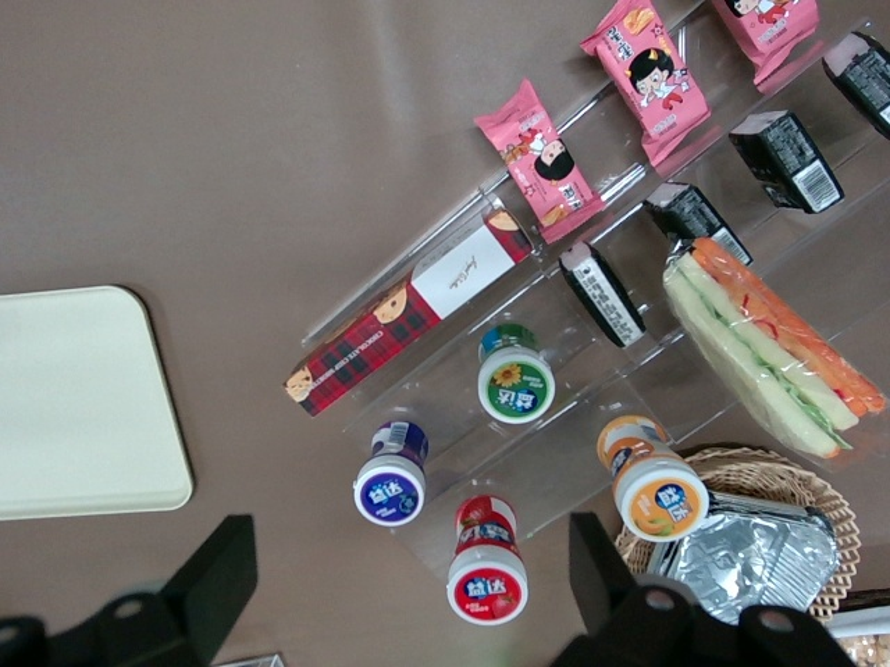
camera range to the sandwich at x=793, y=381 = 31 centimeters
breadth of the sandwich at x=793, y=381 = 6 centimeters
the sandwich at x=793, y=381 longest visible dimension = 14 centimeters
